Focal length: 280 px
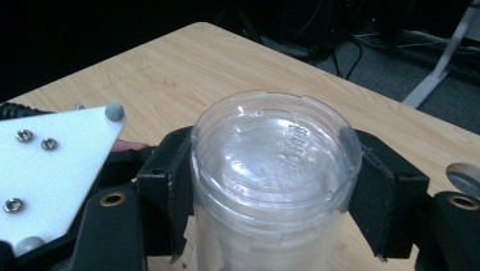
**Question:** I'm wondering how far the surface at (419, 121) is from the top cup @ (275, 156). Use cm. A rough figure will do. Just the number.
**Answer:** 38

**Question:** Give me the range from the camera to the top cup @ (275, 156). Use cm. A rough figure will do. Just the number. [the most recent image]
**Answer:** 9

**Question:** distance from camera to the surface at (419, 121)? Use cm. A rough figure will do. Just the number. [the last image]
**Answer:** 38

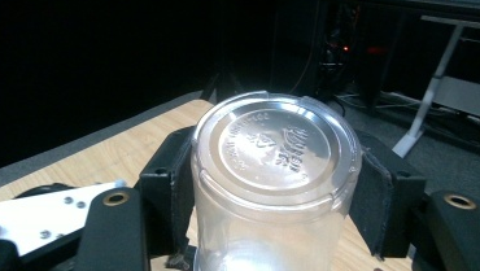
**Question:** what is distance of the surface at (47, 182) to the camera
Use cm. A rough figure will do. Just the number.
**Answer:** 47

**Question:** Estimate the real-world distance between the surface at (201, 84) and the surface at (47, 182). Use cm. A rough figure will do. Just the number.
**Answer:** 117

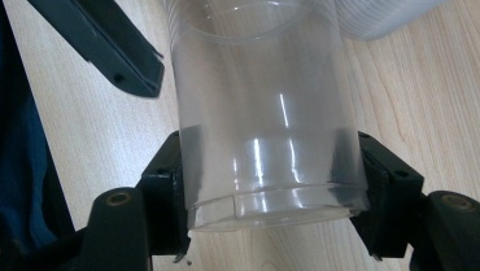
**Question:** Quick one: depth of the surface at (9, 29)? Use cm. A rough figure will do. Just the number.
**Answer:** 22

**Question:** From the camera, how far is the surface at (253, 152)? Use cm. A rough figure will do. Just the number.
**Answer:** 6

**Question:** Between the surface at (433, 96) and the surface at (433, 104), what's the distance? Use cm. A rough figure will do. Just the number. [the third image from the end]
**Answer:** 7

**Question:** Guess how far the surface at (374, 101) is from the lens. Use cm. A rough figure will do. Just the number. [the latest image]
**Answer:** 22

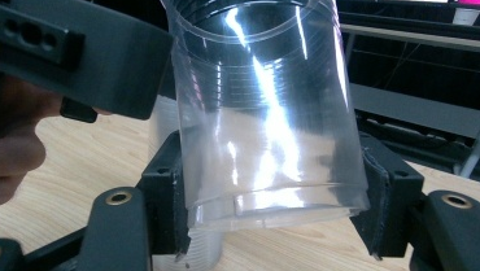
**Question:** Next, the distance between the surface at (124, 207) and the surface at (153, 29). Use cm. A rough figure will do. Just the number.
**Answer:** 4

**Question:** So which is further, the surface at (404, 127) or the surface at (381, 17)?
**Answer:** surface at (404, 127)

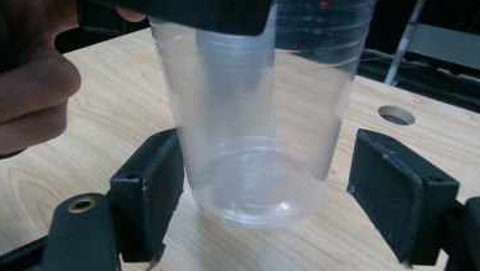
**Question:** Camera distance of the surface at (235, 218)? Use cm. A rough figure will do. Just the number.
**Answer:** 10

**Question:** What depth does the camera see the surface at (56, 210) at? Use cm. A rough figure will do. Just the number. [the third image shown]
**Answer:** 26

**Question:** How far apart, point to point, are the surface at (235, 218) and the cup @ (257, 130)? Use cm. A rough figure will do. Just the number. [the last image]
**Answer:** 4

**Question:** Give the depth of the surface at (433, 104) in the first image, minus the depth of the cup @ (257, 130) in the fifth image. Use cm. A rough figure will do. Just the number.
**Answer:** 128

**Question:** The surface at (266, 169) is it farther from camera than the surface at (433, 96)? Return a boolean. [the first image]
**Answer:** false

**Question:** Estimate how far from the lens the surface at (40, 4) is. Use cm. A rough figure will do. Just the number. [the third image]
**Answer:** 7

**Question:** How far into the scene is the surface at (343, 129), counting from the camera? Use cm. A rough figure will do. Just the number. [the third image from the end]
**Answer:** 7

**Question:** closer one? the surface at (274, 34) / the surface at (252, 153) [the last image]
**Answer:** surface at (274, 34)

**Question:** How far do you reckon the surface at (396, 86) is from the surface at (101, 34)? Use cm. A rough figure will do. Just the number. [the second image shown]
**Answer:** 186

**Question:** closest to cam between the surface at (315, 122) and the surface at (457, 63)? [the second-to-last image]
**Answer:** surface at (315, 122)

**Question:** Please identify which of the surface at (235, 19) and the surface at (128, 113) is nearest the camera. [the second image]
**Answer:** surface at (128, 113)

